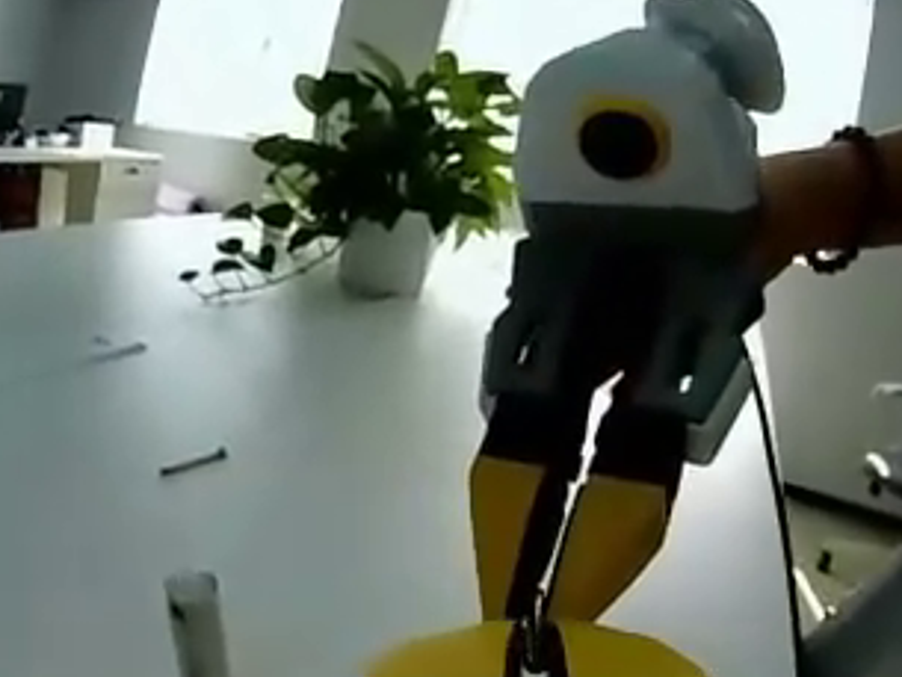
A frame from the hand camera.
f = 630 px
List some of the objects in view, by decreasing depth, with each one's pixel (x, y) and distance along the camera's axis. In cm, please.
green potted plant: [394, 164]; 79.2 cm
black bracelet: [873, 202]; 26.7 cm

